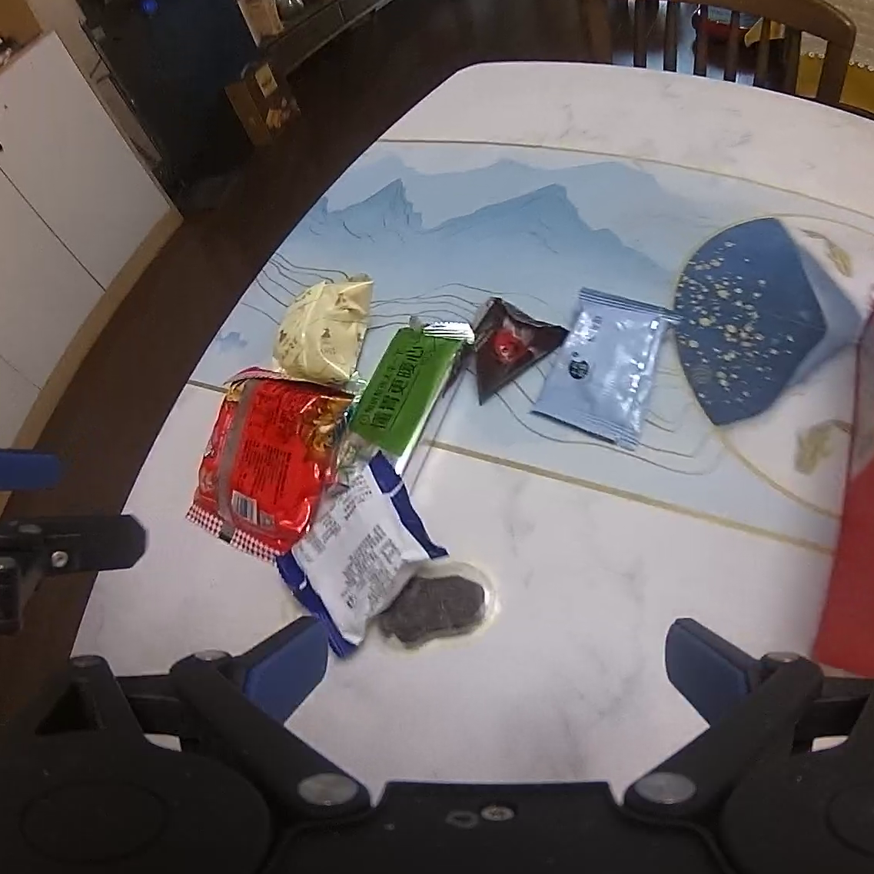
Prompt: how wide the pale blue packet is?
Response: 5.3 centimeters

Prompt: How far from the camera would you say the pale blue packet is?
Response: 30.7 centimeters

